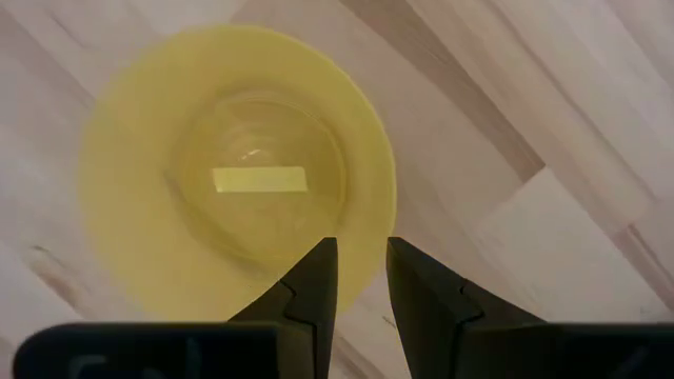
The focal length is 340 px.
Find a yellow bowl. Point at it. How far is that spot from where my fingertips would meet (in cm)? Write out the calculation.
Where the fingertips would meet: at (367, 250), depth ≈ 10.9 cm
Yellow bowl: at (237, 158), depth ≈ 17.0 cm
Ahead = object depth − fingertip depth = 17.0 − 10.9 = 6.1 cm
Right of the fingertips ≈ -5.9 cm
Down from the fingertips ≈ -3.5 cm
Straight-line distance = √(ahead² + right² + down²) = √(6.1² + (-5.9)² + (-3.5)²) = 9.2 cm
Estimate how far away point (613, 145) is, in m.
0.162
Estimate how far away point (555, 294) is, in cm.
17.3
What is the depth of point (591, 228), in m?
0.168
